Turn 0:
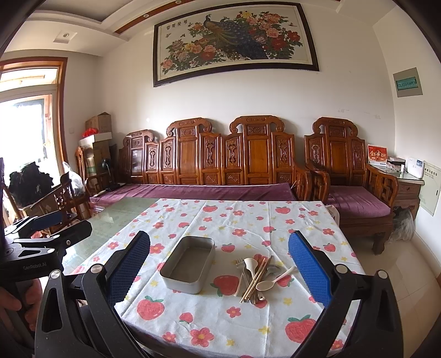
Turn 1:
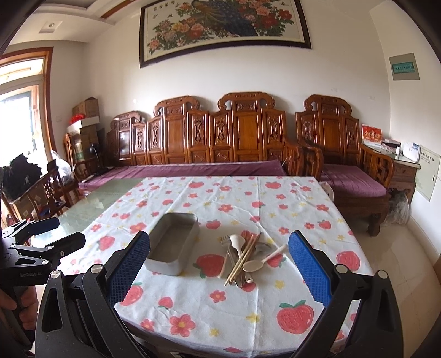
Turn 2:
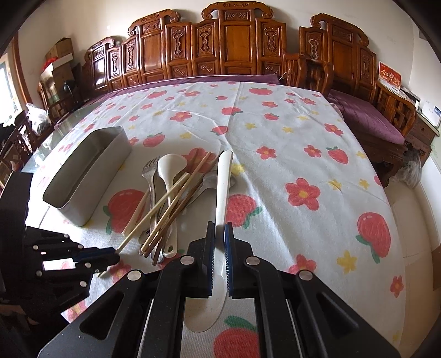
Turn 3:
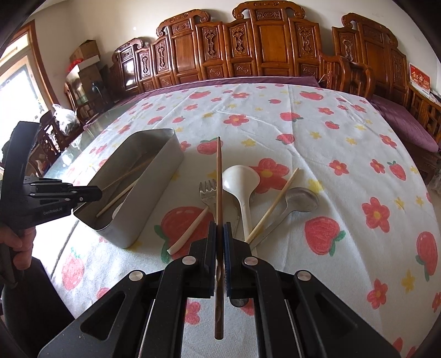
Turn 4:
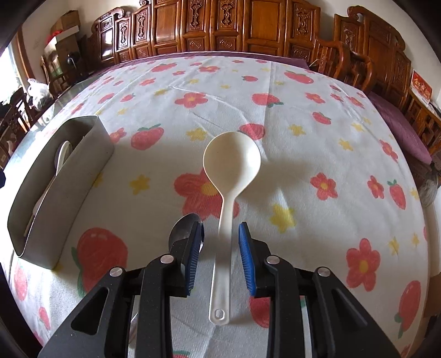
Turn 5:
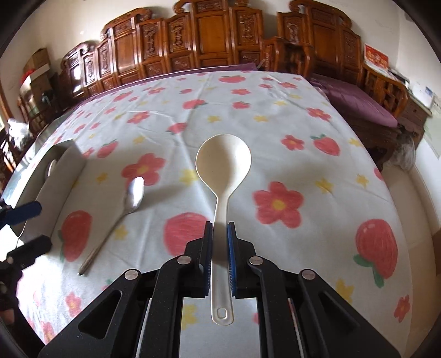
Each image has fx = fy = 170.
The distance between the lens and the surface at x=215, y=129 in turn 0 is 1.65 meters.
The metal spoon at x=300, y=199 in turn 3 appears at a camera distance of 0.20 meters.
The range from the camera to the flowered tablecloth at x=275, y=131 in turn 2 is 0.32 meters.
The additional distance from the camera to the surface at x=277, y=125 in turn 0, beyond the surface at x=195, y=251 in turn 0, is 0.86 meters.
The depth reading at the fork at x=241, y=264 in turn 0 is 0.50 meters.
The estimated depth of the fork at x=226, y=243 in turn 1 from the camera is 0.48 meters.
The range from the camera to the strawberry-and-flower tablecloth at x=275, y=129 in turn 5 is 0.25 meters.
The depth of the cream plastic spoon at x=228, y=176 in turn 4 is 0.16 meters.
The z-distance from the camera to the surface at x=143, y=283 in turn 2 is 0.06 meters.
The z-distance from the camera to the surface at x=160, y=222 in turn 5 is 0.17 meters.
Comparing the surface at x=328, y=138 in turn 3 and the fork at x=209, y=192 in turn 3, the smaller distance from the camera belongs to the fork at x=209, y=192 in turn 3.
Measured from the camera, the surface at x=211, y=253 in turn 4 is 0.13 meters away.
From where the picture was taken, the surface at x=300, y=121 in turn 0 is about 1.41 meters away.
